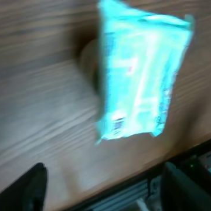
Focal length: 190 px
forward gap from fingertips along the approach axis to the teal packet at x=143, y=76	8 cm
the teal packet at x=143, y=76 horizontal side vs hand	Right
